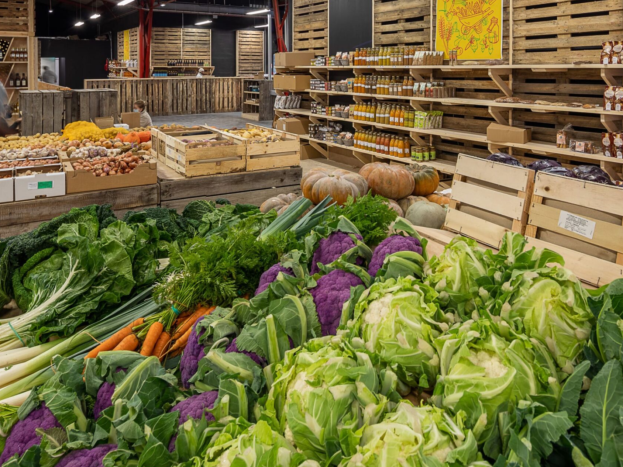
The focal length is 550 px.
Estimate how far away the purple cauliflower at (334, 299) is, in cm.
153.4
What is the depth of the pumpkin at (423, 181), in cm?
430.5
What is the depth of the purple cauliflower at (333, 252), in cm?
180.9
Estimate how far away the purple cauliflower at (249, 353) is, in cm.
136.1
